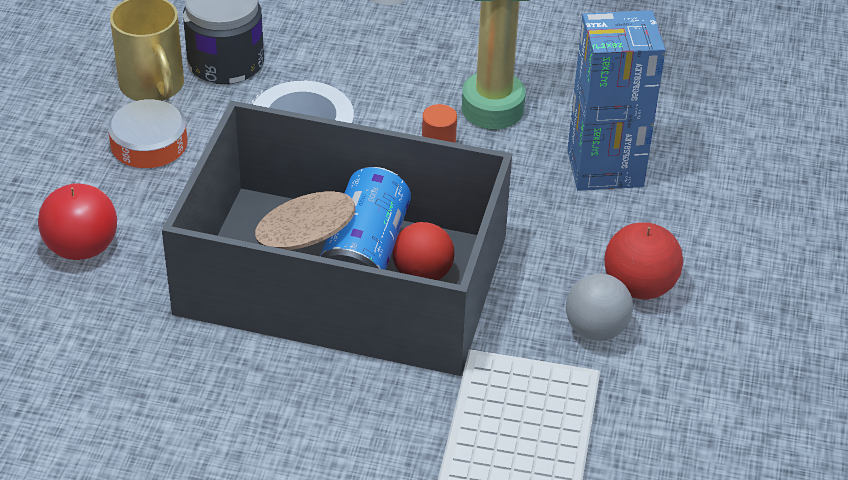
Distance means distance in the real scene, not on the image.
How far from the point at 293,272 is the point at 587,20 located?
41.4 cm

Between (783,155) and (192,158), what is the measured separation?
660 millimetres

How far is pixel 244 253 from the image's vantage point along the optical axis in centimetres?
160.8

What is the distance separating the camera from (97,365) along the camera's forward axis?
5.413 ft

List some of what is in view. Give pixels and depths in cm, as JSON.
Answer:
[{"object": "coaster", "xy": [305, 220], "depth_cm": 167.4}, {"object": "box", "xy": [615, 99], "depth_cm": 175.5}]

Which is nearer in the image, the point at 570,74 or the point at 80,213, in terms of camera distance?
the point at 80,213

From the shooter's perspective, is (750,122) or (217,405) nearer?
(217,405)

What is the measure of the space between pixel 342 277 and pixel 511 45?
395 mm

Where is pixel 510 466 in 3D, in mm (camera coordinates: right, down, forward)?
(80, 208, 1553)

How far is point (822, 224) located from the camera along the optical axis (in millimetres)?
1815

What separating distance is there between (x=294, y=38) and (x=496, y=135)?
292 millimetres

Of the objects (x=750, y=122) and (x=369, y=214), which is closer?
(x=369, y=214)

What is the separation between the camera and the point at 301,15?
2.05 meters

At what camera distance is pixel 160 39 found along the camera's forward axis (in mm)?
1876

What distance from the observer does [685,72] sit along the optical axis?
1993mm

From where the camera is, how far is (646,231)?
169.6 cm

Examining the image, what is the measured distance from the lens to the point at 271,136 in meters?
1.76

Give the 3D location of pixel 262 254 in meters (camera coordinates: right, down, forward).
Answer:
(-0.153, 0.014, 1.602)
